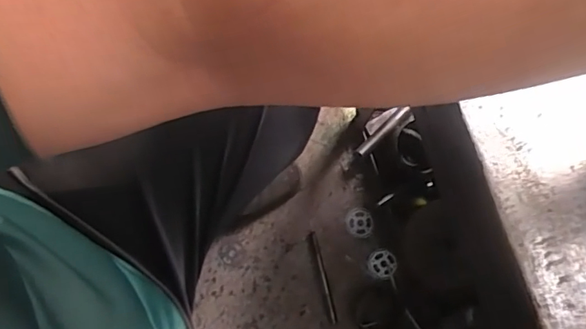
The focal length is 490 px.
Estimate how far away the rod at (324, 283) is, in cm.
84.4
